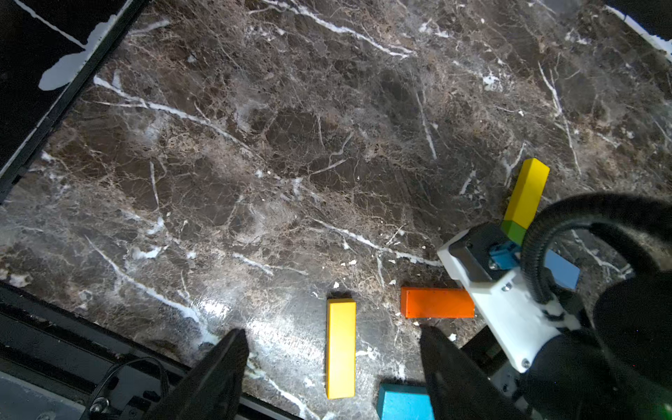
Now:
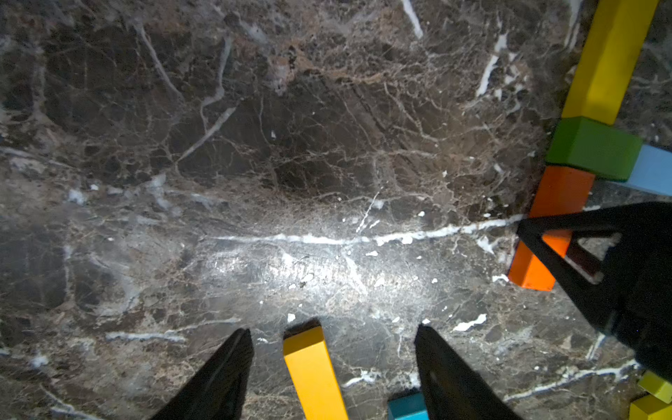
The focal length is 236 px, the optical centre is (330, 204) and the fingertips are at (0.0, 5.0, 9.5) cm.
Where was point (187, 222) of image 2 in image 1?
[303, 205]
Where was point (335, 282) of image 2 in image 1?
[367, 271]
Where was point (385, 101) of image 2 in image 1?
[414, 181]
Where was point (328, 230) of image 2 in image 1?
[371, 237]
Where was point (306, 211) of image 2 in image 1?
[363, 222]
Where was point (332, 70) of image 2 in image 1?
[392, 159]
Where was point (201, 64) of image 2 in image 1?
[337, 138]
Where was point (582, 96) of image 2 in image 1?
[512, 210]
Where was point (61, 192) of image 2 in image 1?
[253, 169]
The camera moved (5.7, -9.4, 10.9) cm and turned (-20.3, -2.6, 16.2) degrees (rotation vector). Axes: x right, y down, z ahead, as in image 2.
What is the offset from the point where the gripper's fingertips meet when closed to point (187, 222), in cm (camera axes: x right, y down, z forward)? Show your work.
In image 1: (303, 205)
Lens distortion: small
Corrected for the turn = (303, 205) rotated by (20.3, 2.6, -16.2) degrees = (302, 126)
Shift in x = 302 − 187 = 115 px
Pixels from centre = 302 − 330 = -28 px
Depth = (focal length × move right − pixels from centre × move ahead) ÷ shift = (236 × 5.7 − (-28) × 10.9) ÷ 115 = (1345.2 − (-305.2)) ÷ 115 = 1650.4 ÷ 115 = 14.4 cm
Right of the camera = (x − centre x) × depth ÷ focal length = (187 − 330) × 14.4 ÷ 236 = -8.7 cm
Down from the camera = (y − centre y) × depth ÷ focal length = (222 − 204) × 14.4 ÷ 236 = 1.1 cm
Offset = (right, down, depth) − fingertips = (-8.7, 1.1, 14.4) − (0.0, 5.0, 9.5) = (-8.7, -3.9, 4.9) cm
Is that point where the fingertips would close? no
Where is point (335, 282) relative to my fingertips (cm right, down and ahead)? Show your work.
In image 1: (367, 271)
Lens distortion: small
Corrected for the turn = (367, 271) rotated by (20.3, 2.6, -16.2) degrees = (382, 173)
Shift in y = 173 − 282 = -109 px
Pixels from centre = 173 − 204 = -31 px
Depth = (focal length × move down − pixels from centre × move ahead) ÷ shift = (236 × (-9.4) − (-31) × 10.9) ÷ (-109) = (-2218.4 − (-337.9)) ÷ (-109) = -1880.5 ÷ (-109) = 17.3 cm
Right of the camera ≈ 0.3 cm
Down from the camera ≈ 5.4 cm
Offset = (right, down, depth) − fingertips = (0.3, 5.4, 17.3) − (0.0, 5.0, 9.5) = (0.3, 0.4, 7.8) cm
Is that point where the fingertips would close? no
